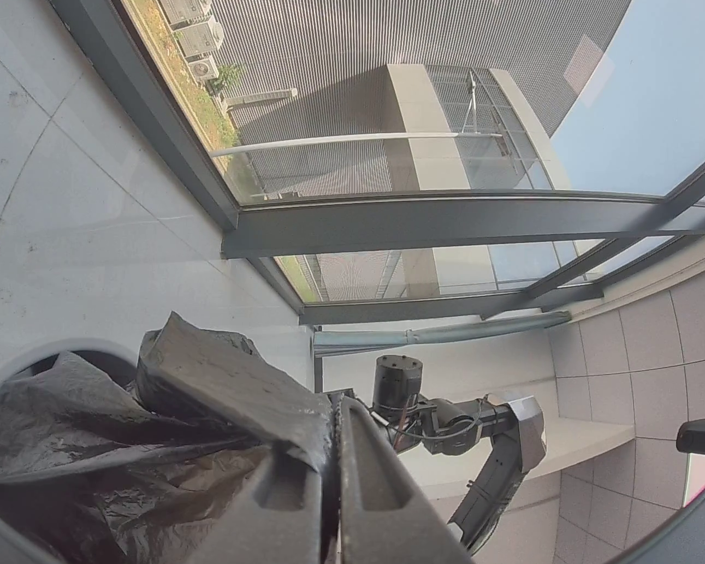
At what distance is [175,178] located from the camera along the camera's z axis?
56.6 cm

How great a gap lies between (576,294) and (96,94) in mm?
3393

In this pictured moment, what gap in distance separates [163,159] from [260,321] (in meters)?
0.866

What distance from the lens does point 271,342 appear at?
1.414 m

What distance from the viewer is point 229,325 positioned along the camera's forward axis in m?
0.897

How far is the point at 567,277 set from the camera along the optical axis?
1788 mm

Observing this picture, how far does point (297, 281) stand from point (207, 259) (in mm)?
933

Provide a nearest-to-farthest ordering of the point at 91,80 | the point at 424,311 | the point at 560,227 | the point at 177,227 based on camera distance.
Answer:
the point at 91,80 → the point at 177,227 → the point at 560,227 → the point at 424,311

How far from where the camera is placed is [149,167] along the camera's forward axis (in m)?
0.469

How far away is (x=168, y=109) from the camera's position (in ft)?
1.428

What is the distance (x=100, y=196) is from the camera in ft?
1.131

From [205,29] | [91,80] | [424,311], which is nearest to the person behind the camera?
[91,80]

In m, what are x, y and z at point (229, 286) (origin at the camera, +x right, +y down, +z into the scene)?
(-0.415, 0.019, 0.907)

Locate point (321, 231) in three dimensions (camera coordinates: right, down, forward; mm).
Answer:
(-96, -158, 869)

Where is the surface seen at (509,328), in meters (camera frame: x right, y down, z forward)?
(1.702, 0.524, 2.885)

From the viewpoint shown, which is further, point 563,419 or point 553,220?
point 563,419

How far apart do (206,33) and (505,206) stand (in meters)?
0.994

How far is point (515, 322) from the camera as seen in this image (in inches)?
113.39

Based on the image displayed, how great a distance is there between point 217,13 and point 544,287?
2544 mm

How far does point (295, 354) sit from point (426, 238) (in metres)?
1.518

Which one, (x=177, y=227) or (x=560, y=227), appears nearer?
(x=177, y=227)

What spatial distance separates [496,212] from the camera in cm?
89.4

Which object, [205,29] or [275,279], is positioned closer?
[205,29]
